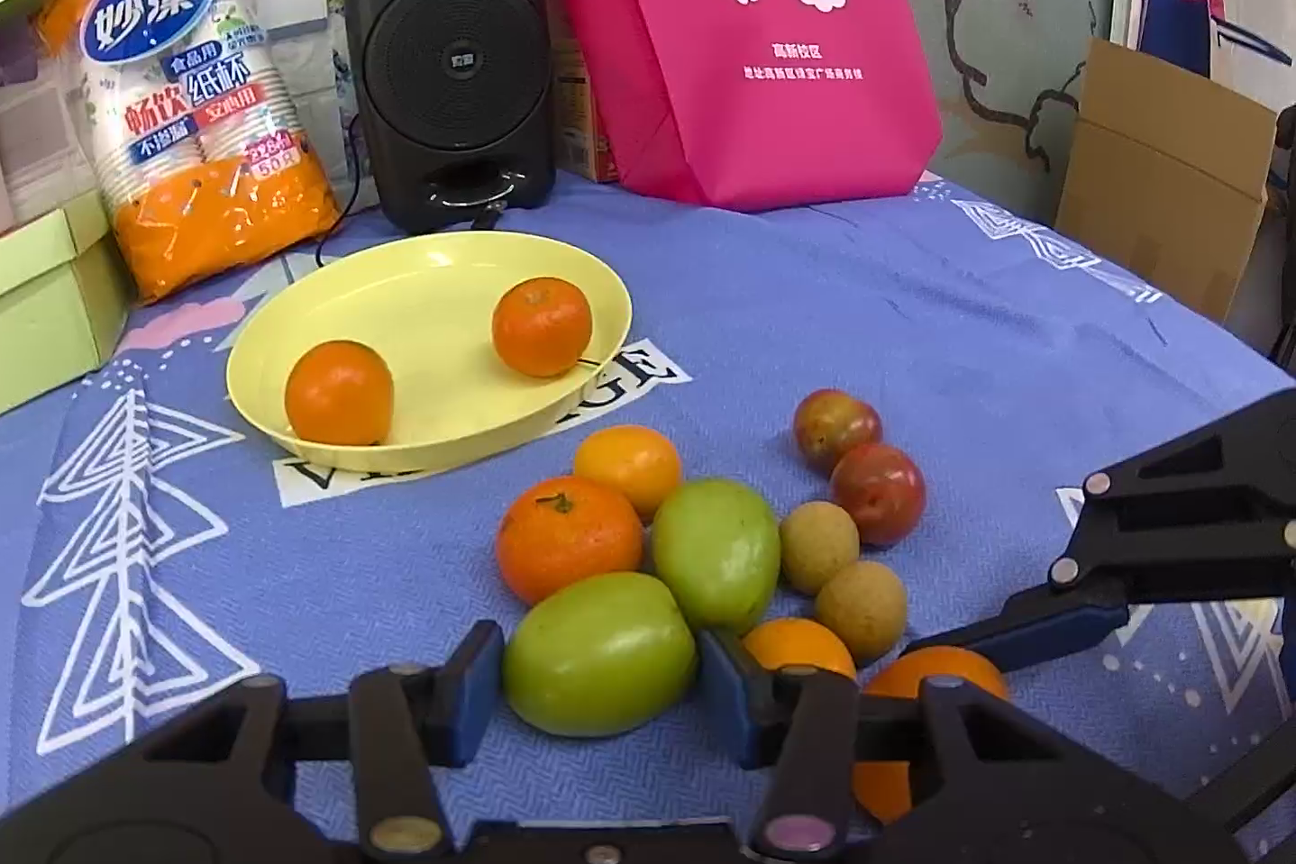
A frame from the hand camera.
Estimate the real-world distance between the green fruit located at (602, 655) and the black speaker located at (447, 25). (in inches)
Roughly 14.7 inches
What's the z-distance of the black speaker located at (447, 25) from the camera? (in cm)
Roughly 33.0 centimetres
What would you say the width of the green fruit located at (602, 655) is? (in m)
Roughly 0.043 metres
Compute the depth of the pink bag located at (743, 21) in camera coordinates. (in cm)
Roughly 37.7 centimetres
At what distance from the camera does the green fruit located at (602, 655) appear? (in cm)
Roughly 13.9 centimetres
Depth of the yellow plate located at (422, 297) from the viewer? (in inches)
Roughly 13.1 inches
